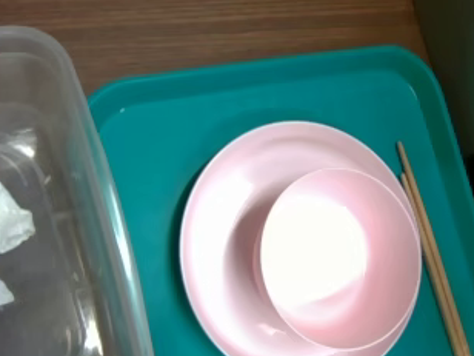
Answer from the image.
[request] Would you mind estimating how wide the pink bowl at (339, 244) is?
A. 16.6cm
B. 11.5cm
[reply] B
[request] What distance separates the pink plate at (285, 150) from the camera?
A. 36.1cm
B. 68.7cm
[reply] A
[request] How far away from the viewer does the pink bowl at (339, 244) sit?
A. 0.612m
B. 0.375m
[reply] B
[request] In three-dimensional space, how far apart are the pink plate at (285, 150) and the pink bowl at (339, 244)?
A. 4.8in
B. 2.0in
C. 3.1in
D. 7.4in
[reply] C
